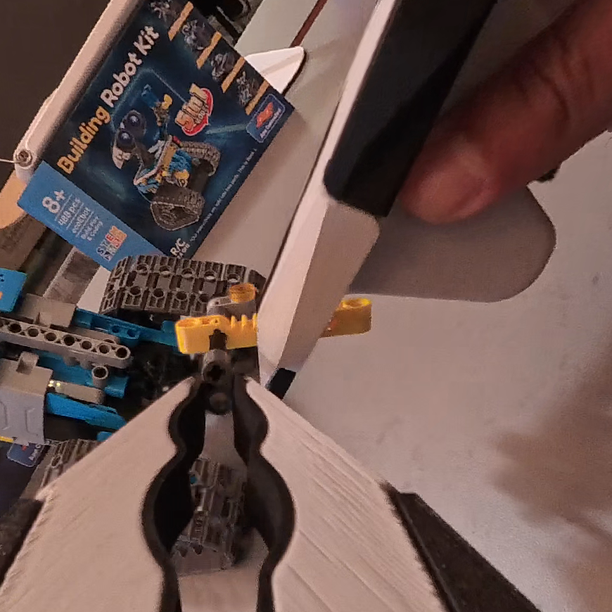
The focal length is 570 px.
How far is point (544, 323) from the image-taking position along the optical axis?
0.215m

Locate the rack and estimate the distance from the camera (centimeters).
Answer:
[215, 332], 15.8 centimeters

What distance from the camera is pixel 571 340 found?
20.4 centimetres

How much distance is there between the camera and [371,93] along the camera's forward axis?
0.113 m

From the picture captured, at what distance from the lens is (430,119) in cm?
11.6

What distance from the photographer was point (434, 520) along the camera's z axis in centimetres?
8.8

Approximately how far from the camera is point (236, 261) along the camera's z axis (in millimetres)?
412
